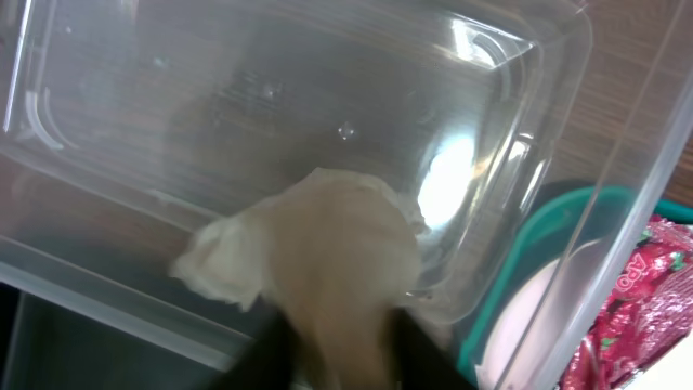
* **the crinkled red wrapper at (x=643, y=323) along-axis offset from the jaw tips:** 6 cm
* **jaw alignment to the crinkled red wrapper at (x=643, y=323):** 15 cm right; 6 cm down
